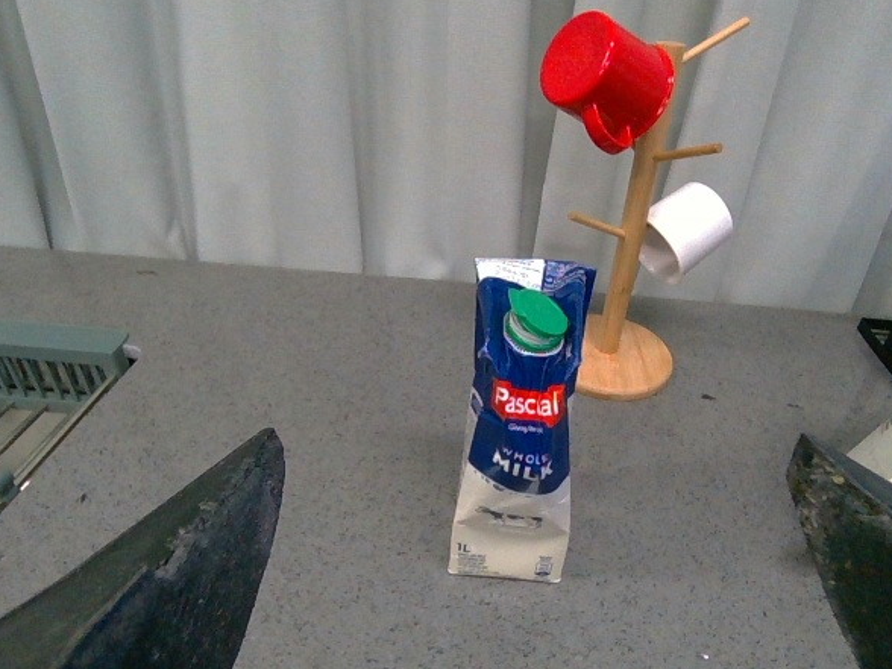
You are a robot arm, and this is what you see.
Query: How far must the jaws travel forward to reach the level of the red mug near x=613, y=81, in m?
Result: 0.356 m from the fingertips.
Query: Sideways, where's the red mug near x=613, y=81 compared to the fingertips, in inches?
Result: Around 3.3 in right.
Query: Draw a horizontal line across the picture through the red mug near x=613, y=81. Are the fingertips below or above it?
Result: In the picture, the fingertips are below the red mug near x=613, y=81.
